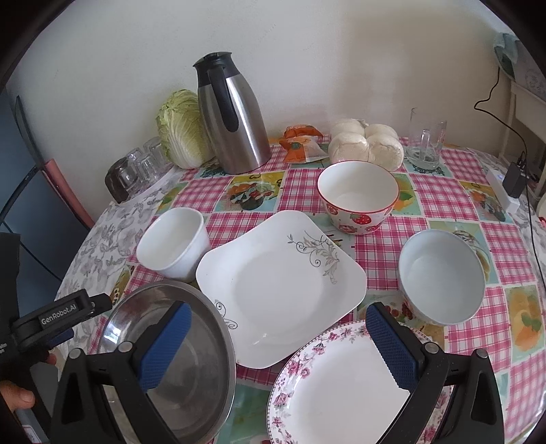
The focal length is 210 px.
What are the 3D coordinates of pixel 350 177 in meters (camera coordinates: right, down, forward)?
(0.117, -0.100, 0.305)

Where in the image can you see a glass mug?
(427, 140)

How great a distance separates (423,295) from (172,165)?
660 mm

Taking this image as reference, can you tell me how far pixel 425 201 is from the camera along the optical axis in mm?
286

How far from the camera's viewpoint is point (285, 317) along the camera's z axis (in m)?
0.226

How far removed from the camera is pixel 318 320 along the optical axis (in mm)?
205

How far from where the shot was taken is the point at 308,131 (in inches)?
17.30

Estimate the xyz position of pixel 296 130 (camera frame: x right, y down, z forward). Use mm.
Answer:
(45, -257, 441)

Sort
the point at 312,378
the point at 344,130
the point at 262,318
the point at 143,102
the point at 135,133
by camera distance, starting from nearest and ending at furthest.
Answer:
the point at 312,378 → the point at 262,318 → the point at 344,130 → the point at 143,102 → the point at 135,133

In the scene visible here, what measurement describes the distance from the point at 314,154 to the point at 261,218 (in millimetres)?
177

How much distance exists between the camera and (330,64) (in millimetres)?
365

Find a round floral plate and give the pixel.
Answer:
[341,386]

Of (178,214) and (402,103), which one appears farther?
(402,103)

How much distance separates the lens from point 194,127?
1.340ft

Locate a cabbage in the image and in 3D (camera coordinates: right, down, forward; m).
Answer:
(181,130), at (-0.219, -0.254, 0.398)

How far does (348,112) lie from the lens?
1.523ft

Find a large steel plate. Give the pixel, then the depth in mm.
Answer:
[201, 359], 212 mm

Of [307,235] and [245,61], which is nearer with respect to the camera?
[307,235]

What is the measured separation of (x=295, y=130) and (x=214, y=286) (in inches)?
15.20

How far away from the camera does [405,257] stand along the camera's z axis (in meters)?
0.192

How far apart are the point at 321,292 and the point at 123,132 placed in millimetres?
894

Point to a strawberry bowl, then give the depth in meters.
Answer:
(358, 198), 0.313 meters

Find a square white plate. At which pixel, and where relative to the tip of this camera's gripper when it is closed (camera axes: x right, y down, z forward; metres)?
(280, 287), offset (0.003, 0.020, 0.122)
